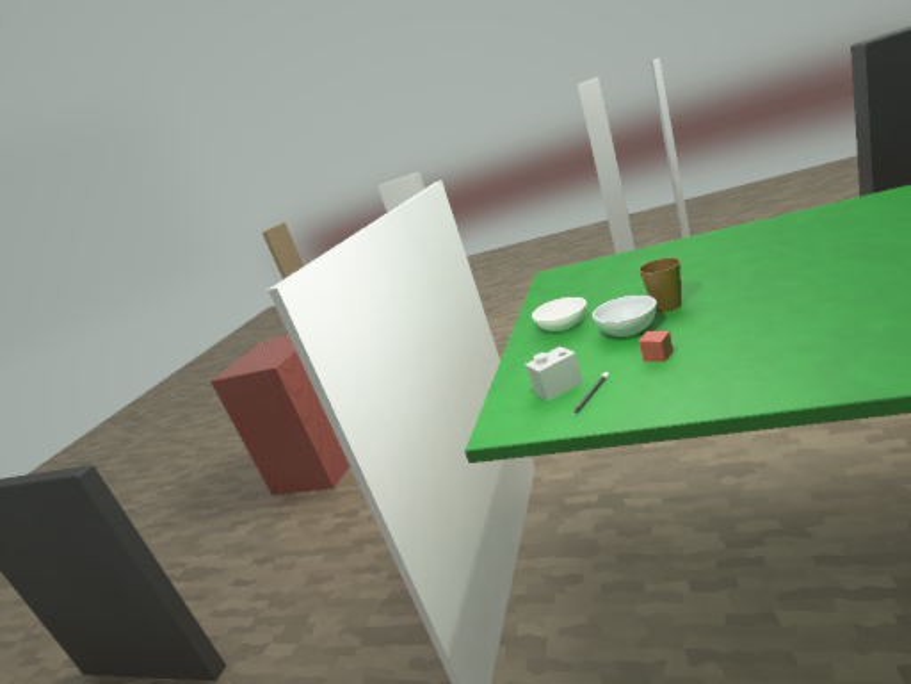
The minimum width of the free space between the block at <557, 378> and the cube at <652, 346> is 0.12 m.
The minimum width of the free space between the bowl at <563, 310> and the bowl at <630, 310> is 0.05 m.
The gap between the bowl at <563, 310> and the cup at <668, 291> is 0.14 m.
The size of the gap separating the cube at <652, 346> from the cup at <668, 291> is 0.18 m.
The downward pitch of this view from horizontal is 20°.
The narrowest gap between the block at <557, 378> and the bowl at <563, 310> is 0.20 m.
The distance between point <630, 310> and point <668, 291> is 0.09 m.
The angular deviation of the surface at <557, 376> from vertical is 0°.
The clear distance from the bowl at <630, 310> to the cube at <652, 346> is 0.06 m.
